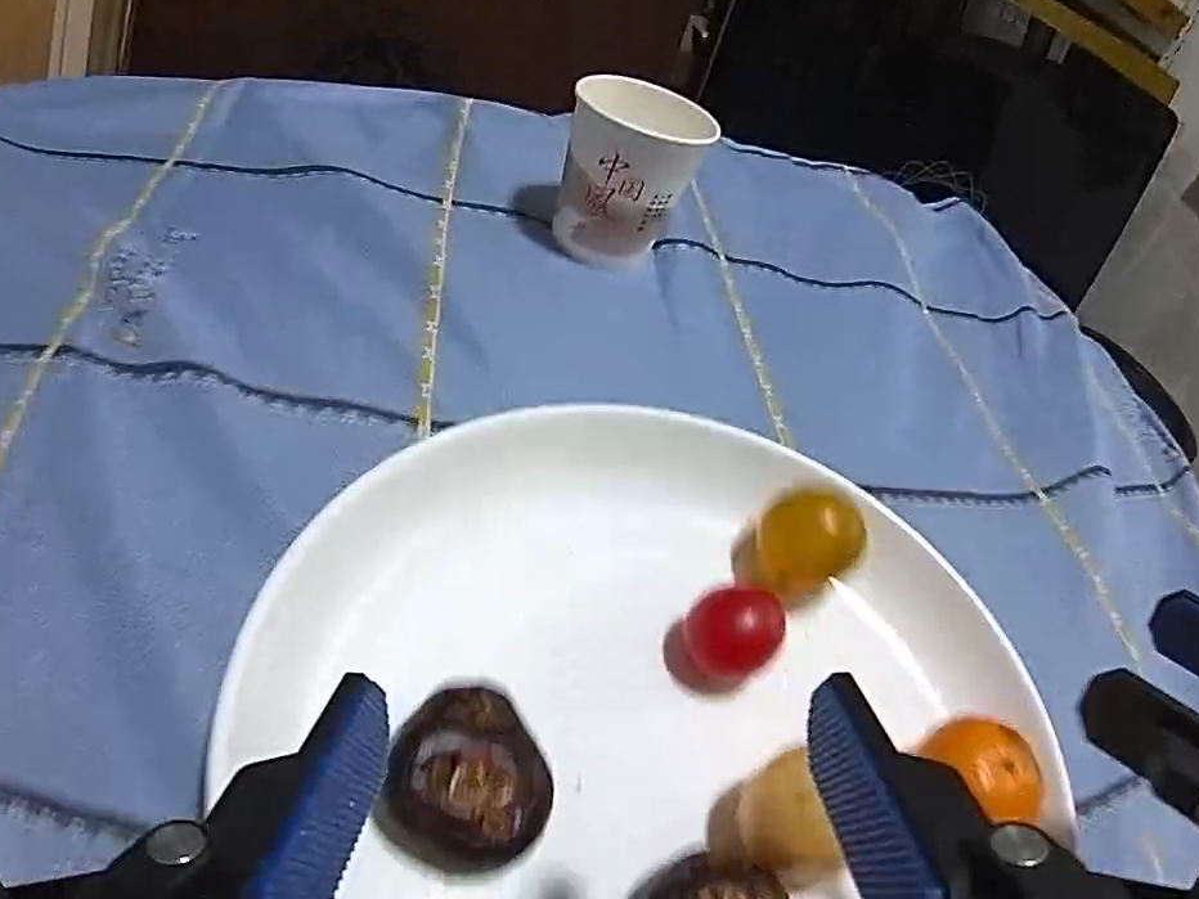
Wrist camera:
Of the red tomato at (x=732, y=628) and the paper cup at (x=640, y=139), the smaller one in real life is the red tomato.
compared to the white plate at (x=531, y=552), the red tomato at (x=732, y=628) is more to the right in this shot.
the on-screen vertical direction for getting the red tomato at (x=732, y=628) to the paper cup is up
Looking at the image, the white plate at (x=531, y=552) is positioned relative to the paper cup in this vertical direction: down.
